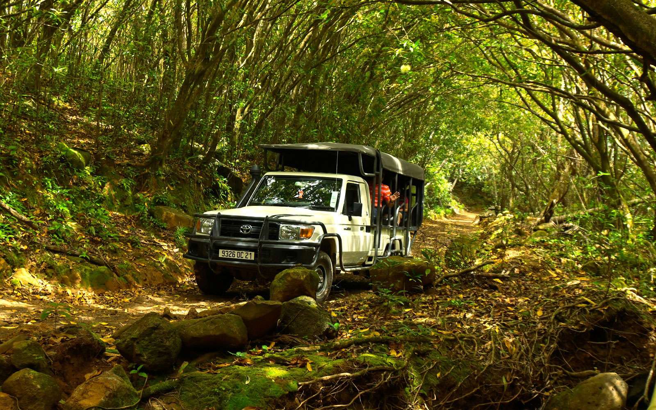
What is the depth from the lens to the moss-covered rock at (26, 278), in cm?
742.2
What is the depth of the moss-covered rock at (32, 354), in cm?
395.1
